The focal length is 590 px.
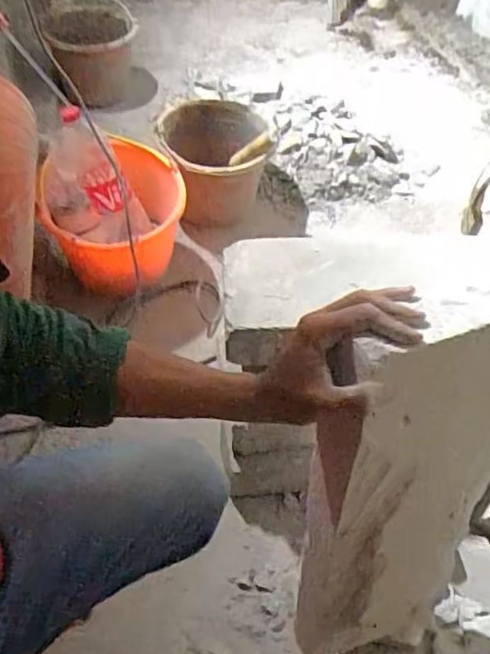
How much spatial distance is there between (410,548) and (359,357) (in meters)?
0.290

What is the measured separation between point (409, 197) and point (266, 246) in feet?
2.389

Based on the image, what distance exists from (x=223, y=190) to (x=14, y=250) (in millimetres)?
481

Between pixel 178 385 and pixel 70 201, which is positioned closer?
pixel 178 385

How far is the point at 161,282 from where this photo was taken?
123.7 centimetres

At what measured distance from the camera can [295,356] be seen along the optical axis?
481mm

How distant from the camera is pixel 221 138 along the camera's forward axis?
4.370ft

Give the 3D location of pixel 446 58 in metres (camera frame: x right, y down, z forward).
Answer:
(0.635, -0.846, 1.876)

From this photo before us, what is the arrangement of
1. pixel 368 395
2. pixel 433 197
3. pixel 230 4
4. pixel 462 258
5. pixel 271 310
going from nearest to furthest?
pixel 368 395 → pixel 271 310 → pixel 462 258 → pixel 433 197 → pixel 230 4

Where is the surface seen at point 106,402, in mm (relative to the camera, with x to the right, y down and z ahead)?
(-121, 66, 509)

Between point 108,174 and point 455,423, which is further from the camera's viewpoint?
point 108,174

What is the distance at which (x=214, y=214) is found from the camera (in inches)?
52.44

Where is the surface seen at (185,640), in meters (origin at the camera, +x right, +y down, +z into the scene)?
(-0.083, 0.435, 0.810)

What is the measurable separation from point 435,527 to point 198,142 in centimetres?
101.1

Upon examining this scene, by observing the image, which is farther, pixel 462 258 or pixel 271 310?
pixel 462 258

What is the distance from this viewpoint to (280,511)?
35.65 inches

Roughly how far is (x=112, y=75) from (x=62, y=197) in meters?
0.669

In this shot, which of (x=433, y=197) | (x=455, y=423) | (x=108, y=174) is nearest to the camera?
(x=455, y=423)

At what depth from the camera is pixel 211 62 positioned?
1854mm

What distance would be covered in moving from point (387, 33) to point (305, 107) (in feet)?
2.334

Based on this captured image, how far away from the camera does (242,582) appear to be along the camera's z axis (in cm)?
85.7

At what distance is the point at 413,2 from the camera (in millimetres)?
2085

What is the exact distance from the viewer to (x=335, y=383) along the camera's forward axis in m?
0.467
